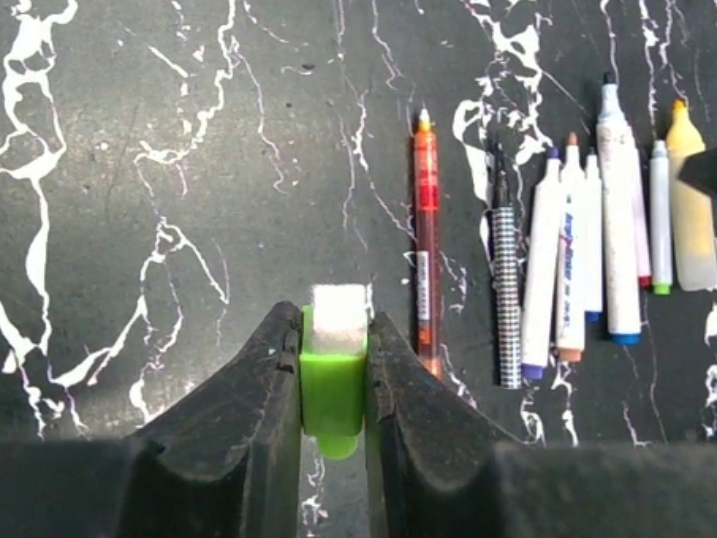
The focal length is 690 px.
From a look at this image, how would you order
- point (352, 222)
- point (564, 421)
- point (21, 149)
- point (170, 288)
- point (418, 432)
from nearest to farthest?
point (418, 432) < point (21, 149) < point (170, 288) < point (352, 222) < point (564, 421)

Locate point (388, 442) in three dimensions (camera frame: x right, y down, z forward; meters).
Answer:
(0.003, 0.020, 0.080)

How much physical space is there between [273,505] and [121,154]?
7.89 inches

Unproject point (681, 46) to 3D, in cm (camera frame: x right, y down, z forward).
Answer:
(18.3, -12.6, 38.3)

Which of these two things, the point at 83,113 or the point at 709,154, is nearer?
the point at 83,113

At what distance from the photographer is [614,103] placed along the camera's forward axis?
0.349 m

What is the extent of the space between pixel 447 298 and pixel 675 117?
173mm

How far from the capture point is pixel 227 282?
268mm

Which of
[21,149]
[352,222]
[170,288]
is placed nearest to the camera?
[21,149]

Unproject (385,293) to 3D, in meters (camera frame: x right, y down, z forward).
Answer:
(0.012, 0.010, 0.299)

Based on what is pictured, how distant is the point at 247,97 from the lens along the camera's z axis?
27.1 centimetres

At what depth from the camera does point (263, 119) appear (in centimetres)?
27.4

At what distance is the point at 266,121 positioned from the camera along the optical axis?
0.274 meters

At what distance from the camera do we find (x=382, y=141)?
11.74 inches

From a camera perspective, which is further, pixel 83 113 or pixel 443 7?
pixel 443 7

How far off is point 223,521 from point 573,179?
0.317 metres

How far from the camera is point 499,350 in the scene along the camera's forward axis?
1.069ft

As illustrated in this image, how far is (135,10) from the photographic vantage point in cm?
25.1

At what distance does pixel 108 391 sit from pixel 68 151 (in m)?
0.088

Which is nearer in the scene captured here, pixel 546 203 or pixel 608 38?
pixel 546 203

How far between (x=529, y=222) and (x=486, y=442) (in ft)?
0.879

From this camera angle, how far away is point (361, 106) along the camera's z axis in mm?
294

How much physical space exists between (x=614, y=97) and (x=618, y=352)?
0.132 m
